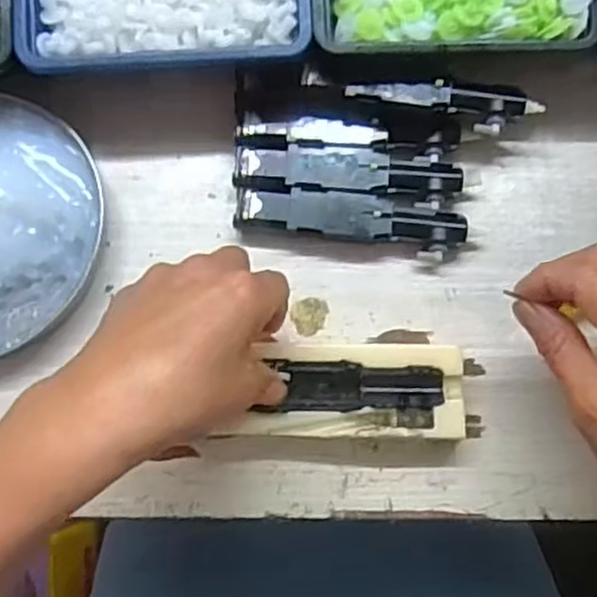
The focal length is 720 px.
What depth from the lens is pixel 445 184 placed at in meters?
0.376

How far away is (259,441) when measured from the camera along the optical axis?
0.364 metres

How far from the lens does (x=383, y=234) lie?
36.6cm

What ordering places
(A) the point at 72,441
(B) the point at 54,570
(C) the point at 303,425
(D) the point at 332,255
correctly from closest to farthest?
(A) the point at 72,441
(C) the point at 303,425
(D) the point at 332,255
(B) the point at 54,570

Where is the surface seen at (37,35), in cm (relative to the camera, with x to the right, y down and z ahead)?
(-12.9, -13.0, 35.7)

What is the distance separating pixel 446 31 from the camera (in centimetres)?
35.0

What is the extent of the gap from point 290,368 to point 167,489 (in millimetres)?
85

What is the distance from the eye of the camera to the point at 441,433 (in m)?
0.343

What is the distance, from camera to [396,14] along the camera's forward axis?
352 millimetres

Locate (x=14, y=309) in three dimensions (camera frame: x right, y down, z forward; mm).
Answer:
(-147, 5, 382)

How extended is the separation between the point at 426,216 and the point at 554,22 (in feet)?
0.380

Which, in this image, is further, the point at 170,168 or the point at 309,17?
the point at 170,168

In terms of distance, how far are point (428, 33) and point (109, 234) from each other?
196 mm

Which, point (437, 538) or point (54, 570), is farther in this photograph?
point (54, 570)

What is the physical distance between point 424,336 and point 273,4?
18.5 cm

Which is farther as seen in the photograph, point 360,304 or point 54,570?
point 54,570

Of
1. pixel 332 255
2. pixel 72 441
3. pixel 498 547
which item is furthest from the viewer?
pixel 498 547

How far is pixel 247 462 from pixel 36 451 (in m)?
0.138

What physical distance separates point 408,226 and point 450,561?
0.267 metres

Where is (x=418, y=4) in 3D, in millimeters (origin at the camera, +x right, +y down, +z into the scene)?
(61, -148, 352)

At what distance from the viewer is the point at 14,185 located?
36.7 centimetres

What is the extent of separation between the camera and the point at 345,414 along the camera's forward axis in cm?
34.6

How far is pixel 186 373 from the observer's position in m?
0.258
